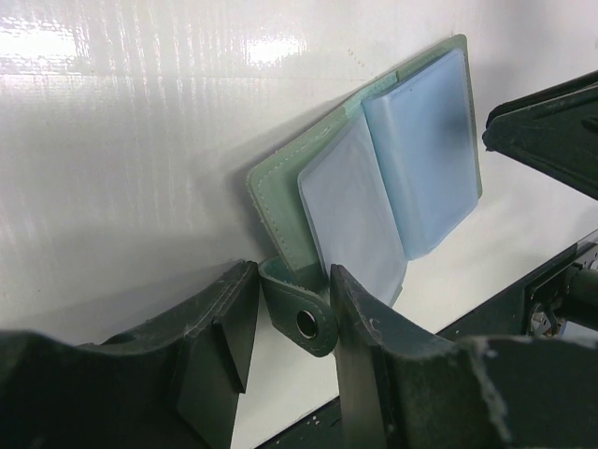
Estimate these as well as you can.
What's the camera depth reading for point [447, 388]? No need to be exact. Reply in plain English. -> The depth is 4 centimetres.
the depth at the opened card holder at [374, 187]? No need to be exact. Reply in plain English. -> Depth: 17 centimetres.
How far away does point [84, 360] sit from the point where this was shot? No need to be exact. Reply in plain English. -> Somewhere near 4 centimetres.
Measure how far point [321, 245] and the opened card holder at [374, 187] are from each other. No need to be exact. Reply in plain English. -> Estimated: 5 centimetres.
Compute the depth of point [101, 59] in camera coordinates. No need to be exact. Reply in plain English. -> About 10 centimetres.
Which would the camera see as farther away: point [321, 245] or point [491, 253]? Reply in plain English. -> Point [491, 253], it's more distant.
